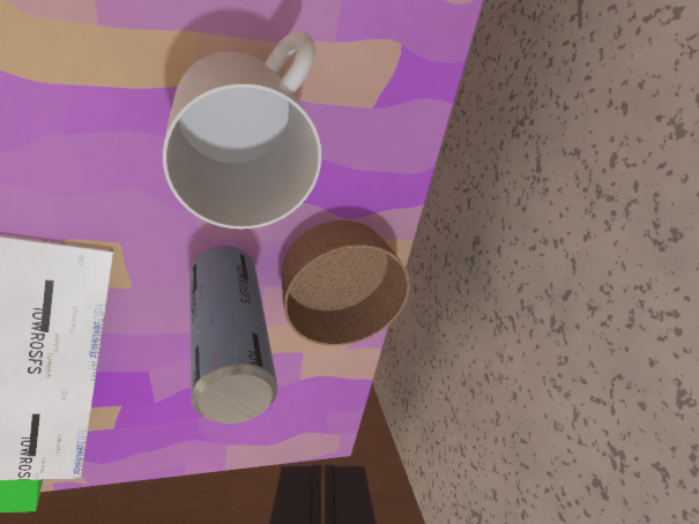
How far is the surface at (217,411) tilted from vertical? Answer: 90°.
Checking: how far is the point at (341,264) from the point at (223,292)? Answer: 11.7 centimeters.
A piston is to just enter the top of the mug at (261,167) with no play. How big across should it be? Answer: 8.3 centimeters.
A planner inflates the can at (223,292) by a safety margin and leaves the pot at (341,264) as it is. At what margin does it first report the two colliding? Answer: 1.7 centimeters.
